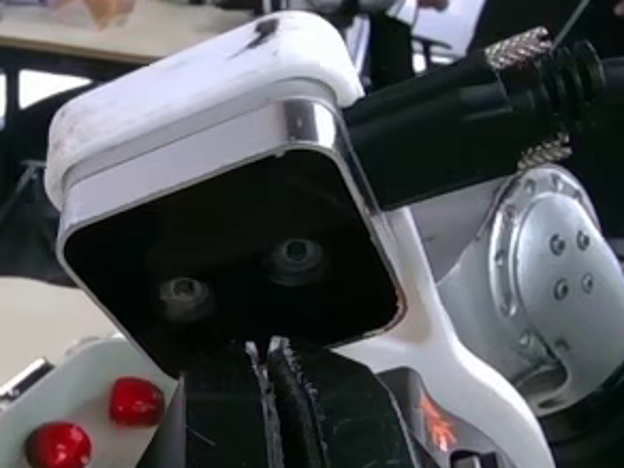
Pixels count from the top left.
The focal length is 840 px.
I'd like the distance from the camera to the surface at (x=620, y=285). Estimated at 24.9 cm.
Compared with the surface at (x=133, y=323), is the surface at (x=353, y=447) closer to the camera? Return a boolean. True
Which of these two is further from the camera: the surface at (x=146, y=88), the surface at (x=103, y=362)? The surface at (x=103, y=362) sits farther back.
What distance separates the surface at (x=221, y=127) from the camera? It's about 11.1 cm away.
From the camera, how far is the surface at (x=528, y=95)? I'd say 11.7 cm.
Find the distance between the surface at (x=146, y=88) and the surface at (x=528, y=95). Just about 5.1 cm.
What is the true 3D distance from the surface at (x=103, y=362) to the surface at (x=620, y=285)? My estimate is 28.6 cm.
